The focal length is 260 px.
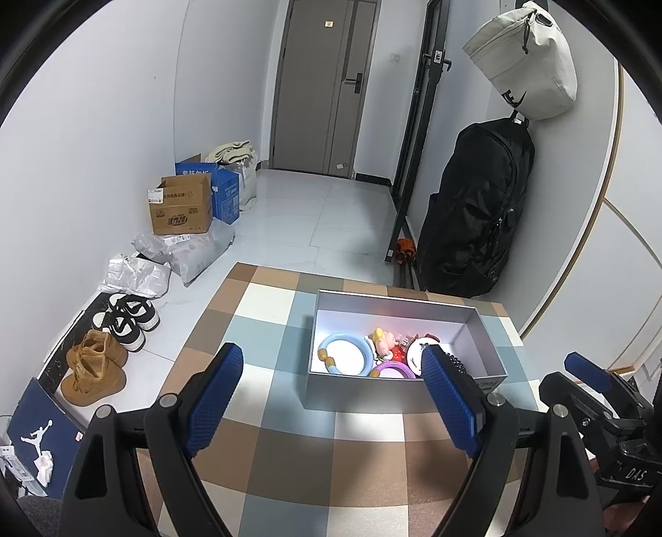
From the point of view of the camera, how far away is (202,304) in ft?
2.771

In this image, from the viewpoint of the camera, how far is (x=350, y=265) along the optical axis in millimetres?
1174

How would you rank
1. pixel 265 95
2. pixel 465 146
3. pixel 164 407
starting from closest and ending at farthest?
pixel 164 407 < pixel 465 146 < pixel 265 95

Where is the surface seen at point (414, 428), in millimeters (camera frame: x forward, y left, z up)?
(199, -78, -137)

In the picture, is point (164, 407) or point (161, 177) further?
point (161, 177)

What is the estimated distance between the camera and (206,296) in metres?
0.881

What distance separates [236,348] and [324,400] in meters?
0.123

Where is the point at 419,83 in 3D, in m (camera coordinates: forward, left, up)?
(1.558, -0.748, 1.664)

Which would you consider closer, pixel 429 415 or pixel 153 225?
pixel 429 415

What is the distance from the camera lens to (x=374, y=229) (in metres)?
1.516

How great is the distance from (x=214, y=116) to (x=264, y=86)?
96.1 centimetres

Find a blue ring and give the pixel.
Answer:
[344,355]

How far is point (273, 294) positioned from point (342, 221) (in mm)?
1281

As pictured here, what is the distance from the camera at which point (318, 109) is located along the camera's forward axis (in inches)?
77.58

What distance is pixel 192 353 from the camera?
0.230 meters

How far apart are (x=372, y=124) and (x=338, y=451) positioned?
245.4 cm

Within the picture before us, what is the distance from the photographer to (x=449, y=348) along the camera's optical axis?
28.4 cm

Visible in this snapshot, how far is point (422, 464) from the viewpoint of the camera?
17.0 centimetres
